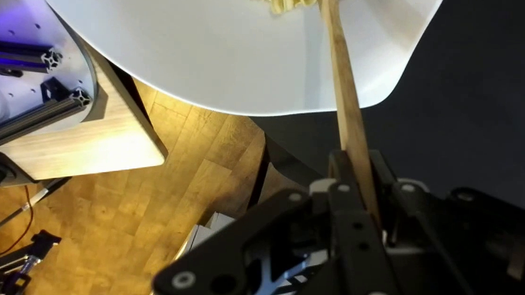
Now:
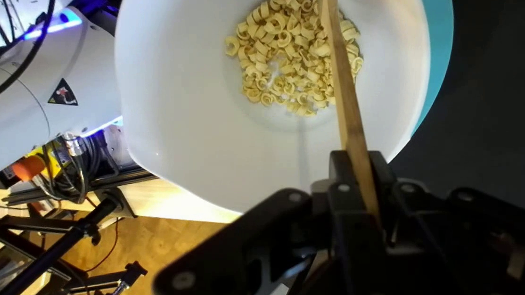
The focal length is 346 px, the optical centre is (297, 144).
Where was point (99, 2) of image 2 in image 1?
out of view
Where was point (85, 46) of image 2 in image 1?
out of view
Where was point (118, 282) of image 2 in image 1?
[25, 257]
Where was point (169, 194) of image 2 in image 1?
[70, 147]
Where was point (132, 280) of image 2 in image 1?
[43, 252]
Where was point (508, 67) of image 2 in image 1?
out of view
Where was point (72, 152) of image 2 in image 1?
out of view
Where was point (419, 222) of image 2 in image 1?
on the gripper
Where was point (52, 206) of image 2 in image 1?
out of view
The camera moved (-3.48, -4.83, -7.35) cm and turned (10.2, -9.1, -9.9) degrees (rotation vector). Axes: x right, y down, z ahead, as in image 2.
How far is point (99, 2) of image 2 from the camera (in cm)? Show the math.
Same point in image 1: out of view, so can't triangulate
Depth ≈ 47.9 cm
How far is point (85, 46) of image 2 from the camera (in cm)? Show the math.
Same point in image 1: out of view, so can't triangulate
Depth ≈ 47.3 cm
